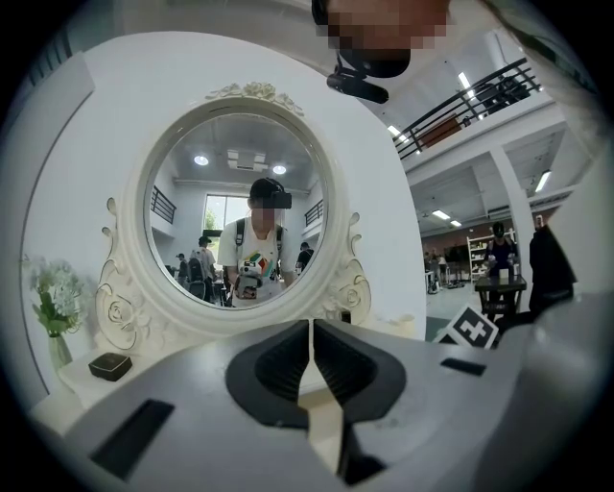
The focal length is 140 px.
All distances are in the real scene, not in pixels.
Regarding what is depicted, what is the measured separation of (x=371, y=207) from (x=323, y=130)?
31.4 cm

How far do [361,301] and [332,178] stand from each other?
0.35 meters

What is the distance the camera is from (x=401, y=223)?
597 mm

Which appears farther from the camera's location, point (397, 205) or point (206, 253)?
point (397, 205)

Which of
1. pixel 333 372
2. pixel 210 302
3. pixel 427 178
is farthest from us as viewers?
pixel 427 178

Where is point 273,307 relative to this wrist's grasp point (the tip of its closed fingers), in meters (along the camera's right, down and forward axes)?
(-0.076, 0.068, 0.159)

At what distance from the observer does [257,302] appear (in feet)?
0.91

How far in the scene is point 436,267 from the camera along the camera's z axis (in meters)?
4.68

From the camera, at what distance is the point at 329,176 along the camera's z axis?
38.6cm

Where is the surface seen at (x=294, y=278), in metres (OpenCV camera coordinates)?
(-0.032, 0.070, 0.315)

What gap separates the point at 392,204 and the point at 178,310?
782mm

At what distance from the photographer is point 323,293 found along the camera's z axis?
320mm

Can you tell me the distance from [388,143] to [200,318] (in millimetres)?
1204

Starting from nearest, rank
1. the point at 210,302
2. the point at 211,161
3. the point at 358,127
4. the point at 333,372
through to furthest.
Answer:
the point at 333,372, the point at 210,302, the point at 211,161, the point at 358,127

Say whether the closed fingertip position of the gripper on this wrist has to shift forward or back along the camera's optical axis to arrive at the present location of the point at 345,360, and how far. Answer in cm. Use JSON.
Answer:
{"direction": "back", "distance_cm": 4.2}

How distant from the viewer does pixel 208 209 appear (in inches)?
11.13

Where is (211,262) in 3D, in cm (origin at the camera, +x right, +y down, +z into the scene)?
(-20.2, 3.4, 26.8)

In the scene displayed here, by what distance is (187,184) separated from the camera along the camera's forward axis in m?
0.26

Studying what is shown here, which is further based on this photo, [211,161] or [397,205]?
[397,205]

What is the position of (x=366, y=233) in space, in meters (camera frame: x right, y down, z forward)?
(0.178, -0.039, 0.430)

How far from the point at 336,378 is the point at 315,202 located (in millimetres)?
382

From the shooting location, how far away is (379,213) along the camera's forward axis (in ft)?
1.62

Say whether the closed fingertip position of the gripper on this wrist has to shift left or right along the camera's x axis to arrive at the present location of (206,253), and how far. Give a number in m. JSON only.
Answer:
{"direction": "left", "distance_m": 0.221}

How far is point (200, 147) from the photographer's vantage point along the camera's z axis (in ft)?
0.93

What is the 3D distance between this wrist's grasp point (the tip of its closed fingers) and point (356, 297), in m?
0.27

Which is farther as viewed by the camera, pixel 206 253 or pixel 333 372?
pixel 206 253
